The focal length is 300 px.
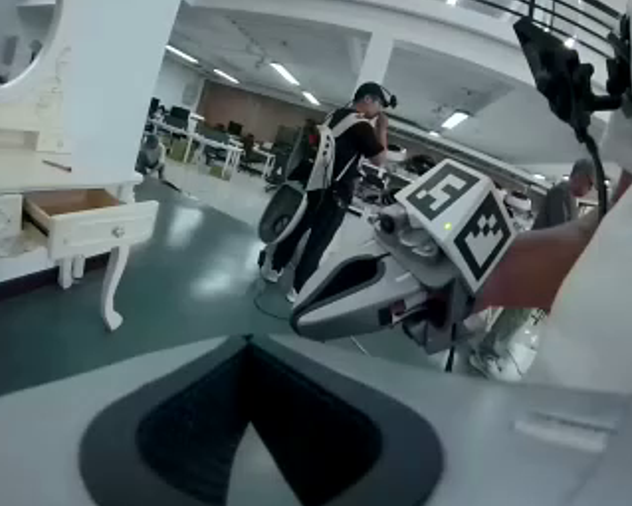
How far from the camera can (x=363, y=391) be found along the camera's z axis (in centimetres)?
8.1

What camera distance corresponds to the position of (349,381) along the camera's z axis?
0.085 meters

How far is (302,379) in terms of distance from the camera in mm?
88

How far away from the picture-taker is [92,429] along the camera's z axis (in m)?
0.050

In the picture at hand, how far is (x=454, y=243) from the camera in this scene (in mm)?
223

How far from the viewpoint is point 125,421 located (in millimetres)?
55

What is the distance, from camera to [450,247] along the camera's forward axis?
8.74 inches

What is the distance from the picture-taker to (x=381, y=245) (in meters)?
0.268
